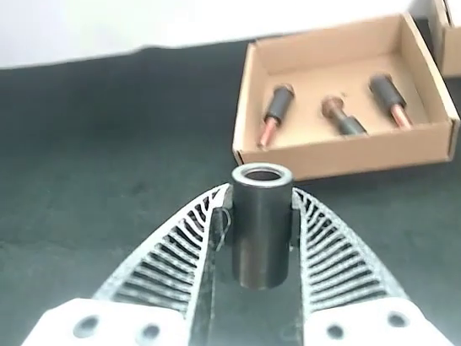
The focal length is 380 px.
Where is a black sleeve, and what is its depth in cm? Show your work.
Pixel: (262, 232)
Edges: (262, 163), (262, 289)
Apparent span = 289 − 163 = 126 px
Physical span ≈ 4.2 cm
Distance from the camera = focal length × physical span / apparent span = 380 × 4.2 / 126 = 12.7 cm
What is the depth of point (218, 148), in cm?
34.9
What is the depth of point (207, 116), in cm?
38.8
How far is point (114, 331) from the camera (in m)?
0.072
